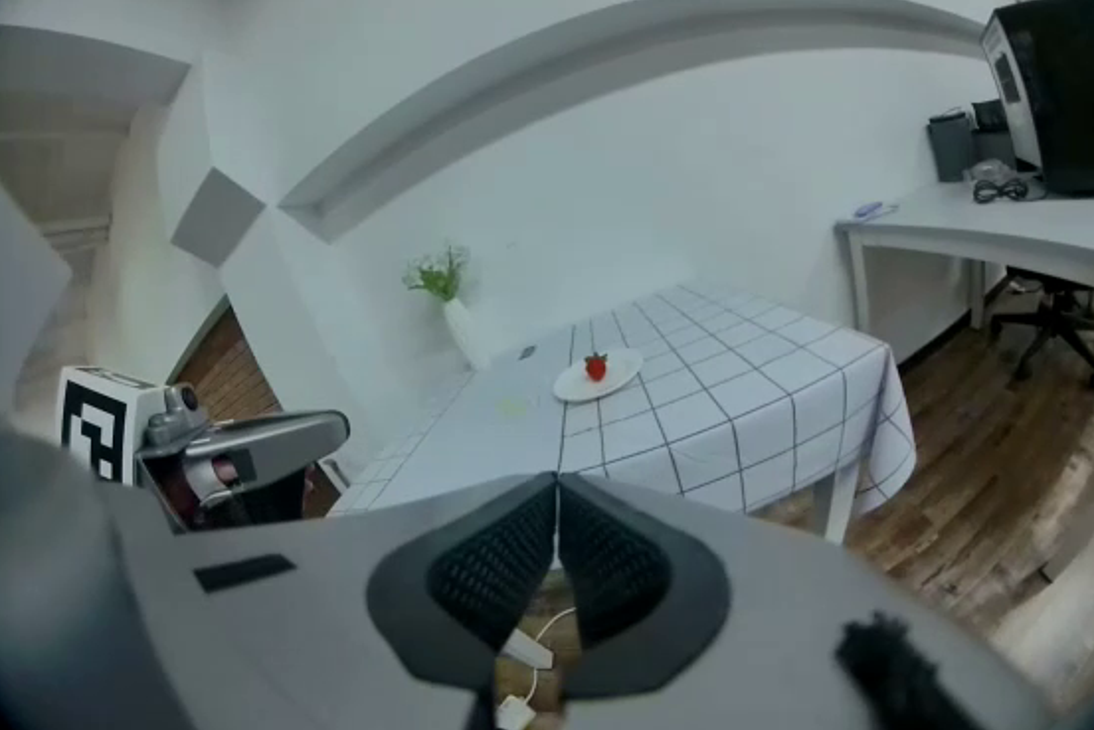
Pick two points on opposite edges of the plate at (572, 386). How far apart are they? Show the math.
True size: about 14.7 cm
Opposite edges: (555, 389), (641, 361)
Size in the image = sqrt((641 - 555)^2 + (389 - 361)^2) = 90 px
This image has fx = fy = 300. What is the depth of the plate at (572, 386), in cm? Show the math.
Distance = focal length * true size / size in the image = 300 * 14.7 / 90 = 49.0 cm
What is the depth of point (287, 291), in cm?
68.8
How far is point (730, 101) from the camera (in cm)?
65.2
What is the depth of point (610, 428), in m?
0.337
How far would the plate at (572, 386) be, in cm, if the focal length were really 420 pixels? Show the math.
Distance = focal length * true size / size in the image = 420 * 14.7 / 90 = 68.6 cm
